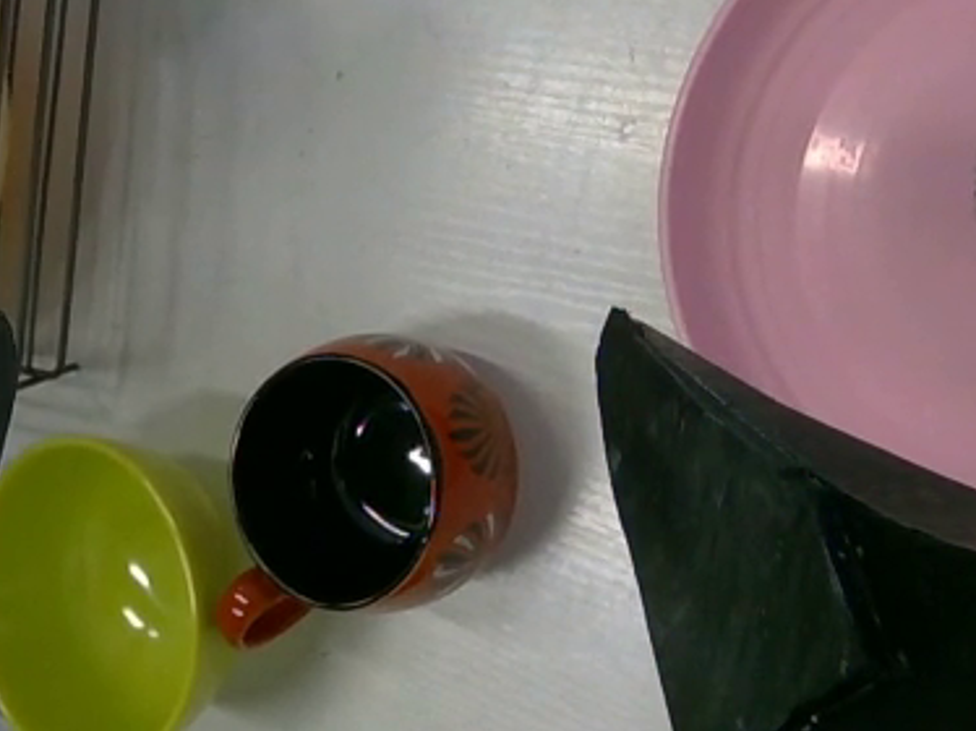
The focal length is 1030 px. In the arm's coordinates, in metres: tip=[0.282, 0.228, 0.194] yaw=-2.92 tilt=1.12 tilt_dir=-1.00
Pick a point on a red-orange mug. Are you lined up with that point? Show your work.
Red-orange mug: at (374, 476)
Spot straight below the gripper: (682, 346)
Gap right in the image ~ -0.096 m
Gap up in the image ~ -0.043 m
Image right, in the arm's axes = (cos(yaw), sin(yaw)) = (cos(-2.92), sin(-2.92)) = (-0.976, -0.220)
Image up, in the arm's axes = (-sin(yaw), cos(yaw)) = (0.220, -0.976)
Move = gap right * image right + gap up * image up = -0.096 * (-0.976, -0.220) + (-0.043) * (0.220, -0.976) = (0.084, 0.063) m
New position = tip + move = (0.282, 0.228) + (0.084, 0.063) = (0.366, 0.291) m
Length of the move = sqrt(0.084**2 + 0.063**2) = 0.105 m
Lined up (within 0.02 m)? 0.105 >= 0.02, so no
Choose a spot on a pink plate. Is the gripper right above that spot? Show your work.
Pink plate: at (943, 194)
Spot straight below the gripper: (682, 346)
Gap right in the image ~ 0.069 m
Gap up in the image ~ 0.039 m
Image right, in the arm's axes = (cos(yaw), sin(yaw)) = (cos(-2.92), sin(-2.92)) = (-0.976, -0.220)
Image up, in the arm's axes = (-sin(yaw), cos(yaw)) = (0.220, -0.976)
Move = gap right * image right + gap up * image up = 0.069 * (-0.976, -0.220) + 0.039 * (0.220, -0.976) = (-0.059, -0.053) m
New position = tip + move = (0.282, 0.228) + (-0.059, -0.053) = (0.223, 0.175) m
Length of the move = sqrt((-0.059)**2 + (-0.053)**2) = 0.079 m
Lined up (within 0.02 m)? 0.079 >= 0.02, so no
